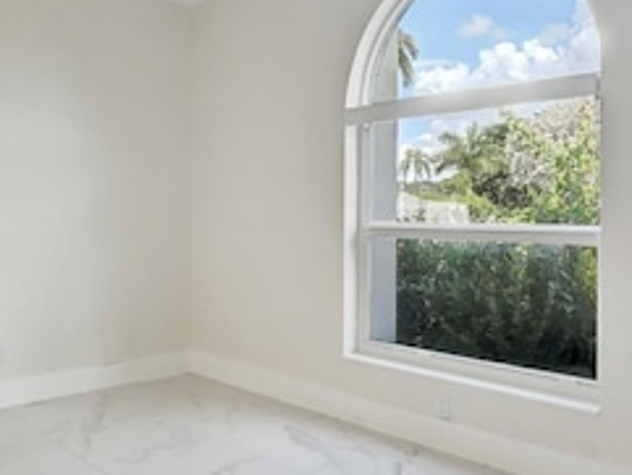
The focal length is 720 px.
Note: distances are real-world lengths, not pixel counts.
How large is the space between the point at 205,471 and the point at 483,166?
1.84 meters

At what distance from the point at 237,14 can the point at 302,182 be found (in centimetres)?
120

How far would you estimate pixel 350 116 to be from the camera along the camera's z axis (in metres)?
3.81

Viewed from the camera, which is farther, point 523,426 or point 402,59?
point 402,59

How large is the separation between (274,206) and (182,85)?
45.8 inches

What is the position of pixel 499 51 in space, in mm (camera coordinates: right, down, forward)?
(823, -852, 3284)

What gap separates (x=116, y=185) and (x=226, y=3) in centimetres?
134

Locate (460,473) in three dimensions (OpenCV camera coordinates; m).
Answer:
(0.59, 0.98, 3.14)

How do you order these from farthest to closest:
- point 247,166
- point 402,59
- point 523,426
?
point 247,166, point 402,59, point 523,426

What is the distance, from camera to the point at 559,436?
302cm

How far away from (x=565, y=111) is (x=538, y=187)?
341 mm

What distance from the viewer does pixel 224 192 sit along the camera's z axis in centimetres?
456

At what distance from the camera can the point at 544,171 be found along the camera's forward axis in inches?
125

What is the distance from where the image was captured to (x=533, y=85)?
3.12 metres

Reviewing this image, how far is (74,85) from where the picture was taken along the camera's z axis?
4195mm

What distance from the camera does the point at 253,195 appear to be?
436 cm

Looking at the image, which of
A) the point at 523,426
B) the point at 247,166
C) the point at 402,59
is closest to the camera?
the point at 523,426

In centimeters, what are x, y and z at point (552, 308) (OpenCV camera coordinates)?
(100, 29, 319)

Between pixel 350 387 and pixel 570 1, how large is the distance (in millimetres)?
2128

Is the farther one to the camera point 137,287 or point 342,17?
point 137,287

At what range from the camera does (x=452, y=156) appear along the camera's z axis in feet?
11.6

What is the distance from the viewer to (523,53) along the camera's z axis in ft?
10.5

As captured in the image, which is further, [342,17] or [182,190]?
[182,190]
